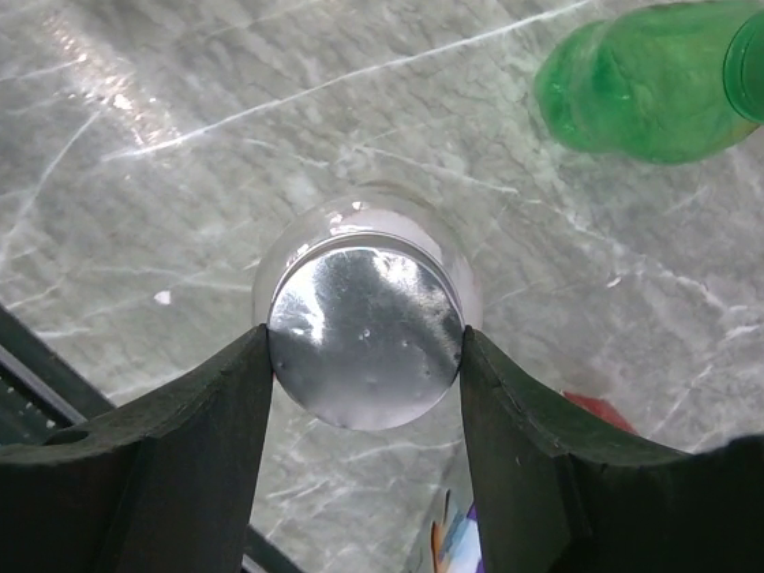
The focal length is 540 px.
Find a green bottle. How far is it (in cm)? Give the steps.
Location: (663, 83)
Endpoints: (669, 5), (679, 161)
Size in pixels = sqrt((679 - 669)^2 + (161 - 5)^2) = 156 px
Physical size: about 5.6 cm
Depth = focal length * physical size / size in pixels = 540 * 5.6 / 156 = 19.4 cm
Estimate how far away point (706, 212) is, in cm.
31.0
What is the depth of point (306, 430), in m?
0.34
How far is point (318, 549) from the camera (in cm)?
36.1
